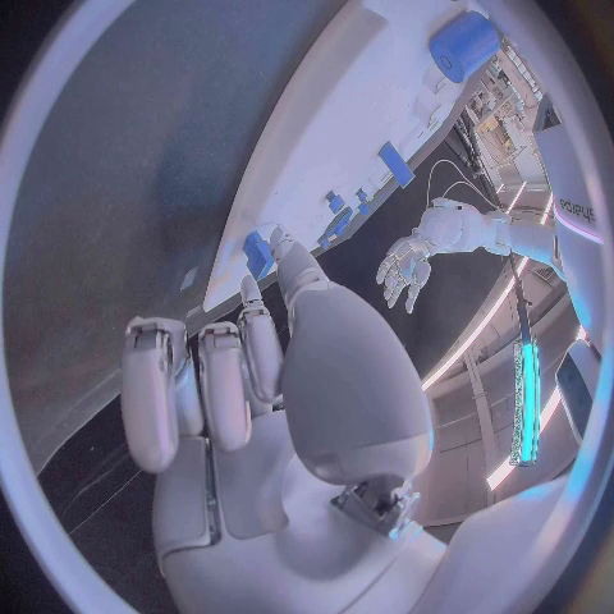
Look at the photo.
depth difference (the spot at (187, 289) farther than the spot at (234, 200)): 3 cm
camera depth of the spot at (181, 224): 7 cm
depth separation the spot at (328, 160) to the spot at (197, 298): 6 cm
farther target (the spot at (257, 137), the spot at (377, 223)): the spot at (377, 223)
